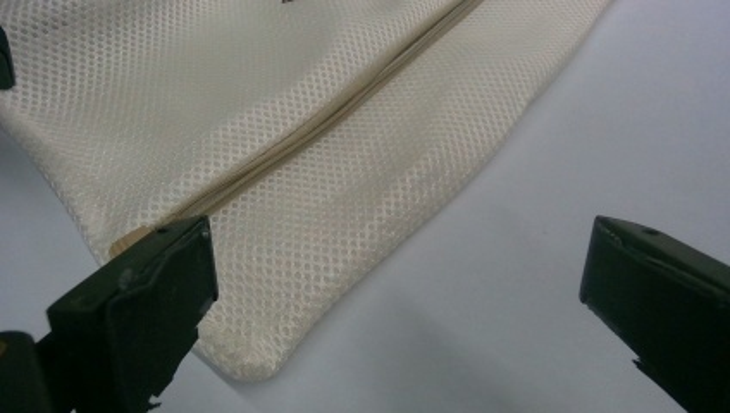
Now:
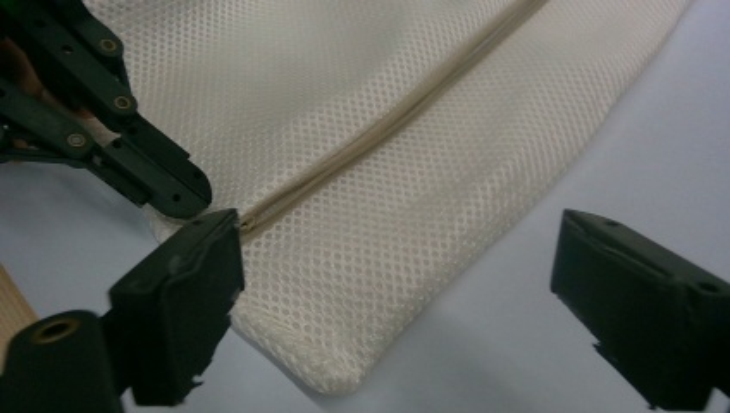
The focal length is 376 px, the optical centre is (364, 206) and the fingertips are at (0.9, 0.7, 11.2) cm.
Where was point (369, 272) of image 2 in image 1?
[288, 264]
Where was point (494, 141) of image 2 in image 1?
[417, 137]
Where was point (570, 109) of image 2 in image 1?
[490, 104]
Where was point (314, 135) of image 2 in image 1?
[242, 134]
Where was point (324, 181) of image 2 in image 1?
[252, 180]
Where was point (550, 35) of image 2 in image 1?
[475, 37]
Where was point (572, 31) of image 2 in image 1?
[496, 33]
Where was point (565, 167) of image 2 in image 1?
[485, 158]
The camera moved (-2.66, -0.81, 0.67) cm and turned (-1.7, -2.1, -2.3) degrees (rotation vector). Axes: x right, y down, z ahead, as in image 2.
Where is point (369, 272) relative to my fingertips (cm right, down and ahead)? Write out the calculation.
Match in image 1: (288, 264)
Lens distortion: small
Corrected for the turn = (288, 264) rotated by (1.7, 2.1, 2.3) degrees = (301, 249)
Disparity in x = 301 - 369 = -68 px
Pixels from centre = 301 - 364 = -63 px
Depth = (focal length × move right - pixels from centre × move ahead) / disparity = (376 × (-2.66) - (-63) × 0.67) / (-68) = (-1000.16 - (-42.21)) / (-68) = -957.95 / (-68) = 14.1 cm
Right of the camera = (x - centre x) × depth / focal length = (369 - 364) × 14.1 / 376 = 0.2 cm
Down from the camera = (y - centre y) × depth / focal length = (272 - 206) × 14.1 / 376 = 2.5 cm
Offset = (right, down, depth) - fingertips = (0.2, 2.5, 14.1) - (0.9, 0.7, 11.2) = (-0.7, 1.8, 2.9) cm
Would closing now pinch that exact spot? no
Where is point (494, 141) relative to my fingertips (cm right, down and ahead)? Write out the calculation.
Match in image 1: (417, 137)
Lens distortion: small
Corrected for the turn = (417, 137) rotated by (1.7, 2.1, 2.3) degrees = (434, 127)
Disparity in x = 434 - 494 = -60 px
Pixels from centre = 434 - 364 = 70 px
Depth = (focal length × move right - pixels from centre × move ahead) / disparity = (376 × (-2.66) - 70 × 0.67) / (-60) = (-1000.16 - 46.9) / (-60) = -1047.06 / (-60) = 17.5 cm
Right of the camera = (x - centre x) × depth / focal length = (494 - 364) × 17.5 / 376 = 6.1 cm
Down from the camera = (y - centre y) × depth / focal length = (141 - 206) × 17.5 / 376 = -3.0 cm
Offset = (right, down, depth) - fingertips = (6.1, -3.0, 17.5) - (0.9, 0.7, 11.2) = (5.2, -3.7, 6.3) cm
Would closing now pinch that exact spot? no
